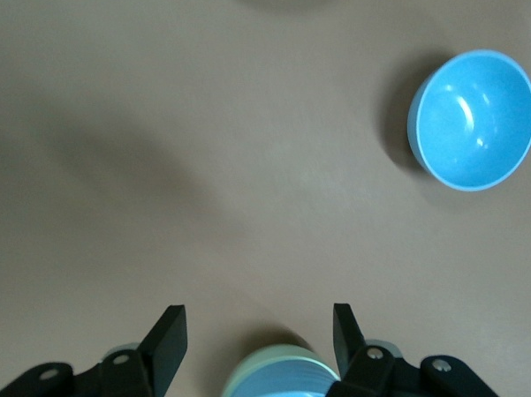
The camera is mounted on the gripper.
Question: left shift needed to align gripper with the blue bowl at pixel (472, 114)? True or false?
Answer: False.

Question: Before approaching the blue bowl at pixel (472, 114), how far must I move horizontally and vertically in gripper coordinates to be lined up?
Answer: Right by 0.216 m / up by 0.125 m.

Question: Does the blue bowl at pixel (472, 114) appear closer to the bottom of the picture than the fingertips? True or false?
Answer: False.

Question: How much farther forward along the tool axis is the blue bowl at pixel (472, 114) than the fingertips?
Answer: ~0.217 m.

